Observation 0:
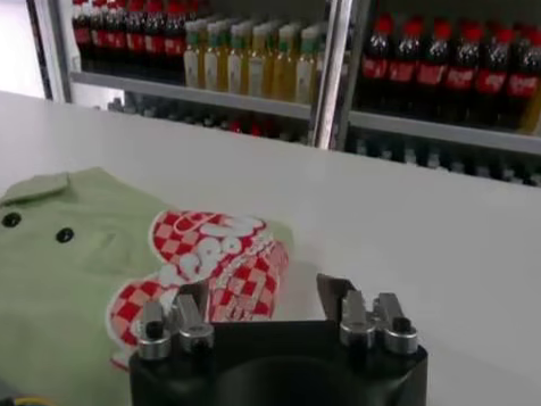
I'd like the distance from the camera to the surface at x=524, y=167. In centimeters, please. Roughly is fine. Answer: 116 centimeters.
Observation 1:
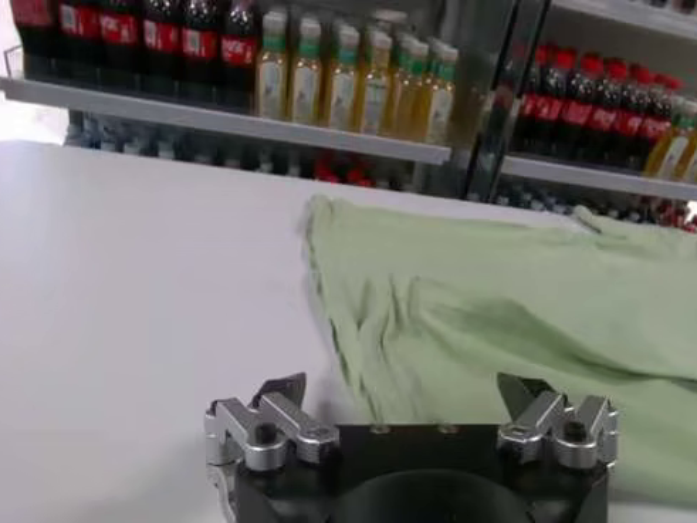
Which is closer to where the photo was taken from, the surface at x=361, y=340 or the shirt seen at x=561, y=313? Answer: The surface at x=361, y=340.
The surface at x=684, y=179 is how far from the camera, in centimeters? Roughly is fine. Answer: 114 centimeters.
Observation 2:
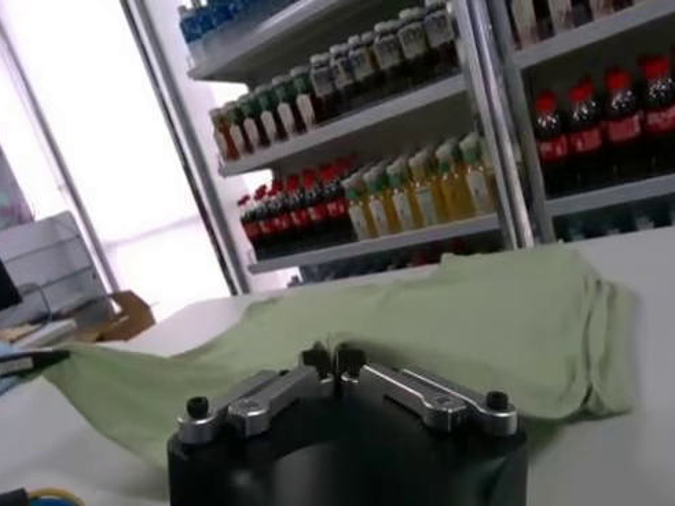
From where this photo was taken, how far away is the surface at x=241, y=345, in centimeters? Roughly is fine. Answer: 66 centimeters.
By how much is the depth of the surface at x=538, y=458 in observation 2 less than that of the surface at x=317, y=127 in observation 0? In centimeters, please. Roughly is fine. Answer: 69 centimeters.
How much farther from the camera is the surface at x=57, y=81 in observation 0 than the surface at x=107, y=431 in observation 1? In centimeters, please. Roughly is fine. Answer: 189 centimeters.
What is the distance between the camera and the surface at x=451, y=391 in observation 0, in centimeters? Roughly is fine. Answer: 24 centimeters.
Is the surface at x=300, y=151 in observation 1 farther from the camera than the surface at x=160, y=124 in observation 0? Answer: Yes.
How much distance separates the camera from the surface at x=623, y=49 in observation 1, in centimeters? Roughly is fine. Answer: 128 centimeters.
